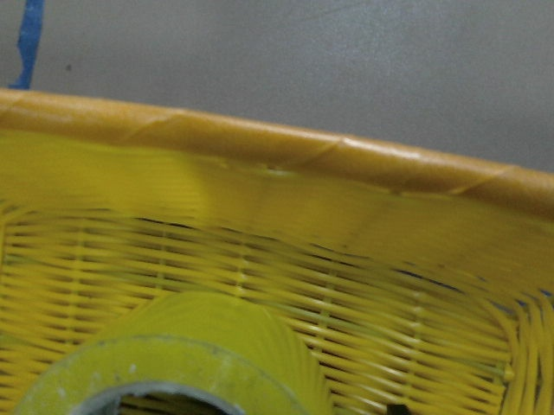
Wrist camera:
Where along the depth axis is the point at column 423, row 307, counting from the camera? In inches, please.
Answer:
6.4 in
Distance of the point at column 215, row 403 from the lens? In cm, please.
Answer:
11.6 cm
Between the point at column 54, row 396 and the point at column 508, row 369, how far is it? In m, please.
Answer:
0.162 m
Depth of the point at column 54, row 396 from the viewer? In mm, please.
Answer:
118 mm
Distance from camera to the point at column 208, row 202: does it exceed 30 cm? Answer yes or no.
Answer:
No
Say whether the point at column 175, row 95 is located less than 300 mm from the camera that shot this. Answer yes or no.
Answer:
Yes
